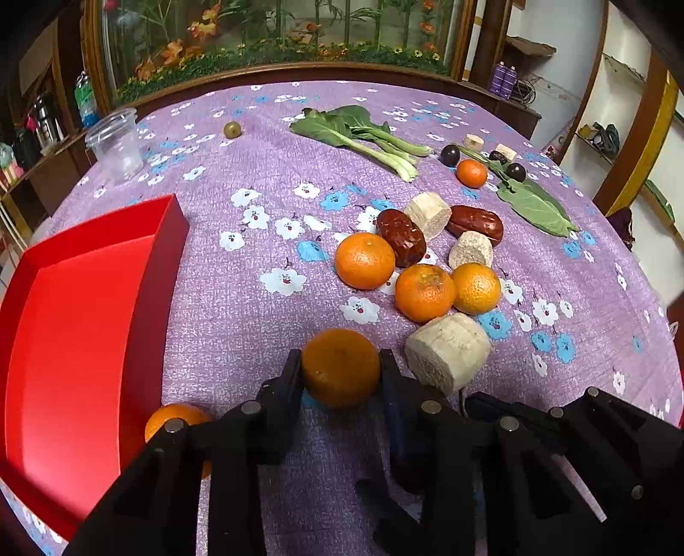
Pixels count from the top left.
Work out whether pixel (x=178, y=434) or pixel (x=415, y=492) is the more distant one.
pixel (x=415, y=492)

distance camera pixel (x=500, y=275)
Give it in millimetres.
176 millimeters

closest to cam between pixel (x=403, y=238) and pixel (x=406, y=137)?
pixel (x=403, y=238)

